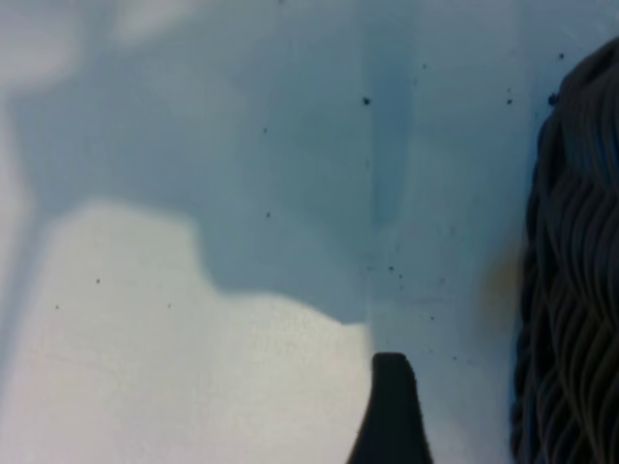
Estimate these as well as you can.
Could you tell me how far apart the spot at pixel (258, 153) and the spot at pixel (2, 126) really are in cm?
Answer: roughly 6.5 centimetres
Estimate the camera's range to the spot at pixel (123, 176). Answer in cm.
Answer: roughly 13.0 centimetres
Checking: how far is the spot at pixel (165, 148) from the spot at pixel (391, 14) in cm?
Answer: roughly 6.4 centimetres
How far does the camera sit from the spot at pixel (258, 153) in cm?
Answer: roughly 12.7 centimetres
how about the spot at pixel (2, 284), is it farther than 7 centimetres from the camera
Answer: yes
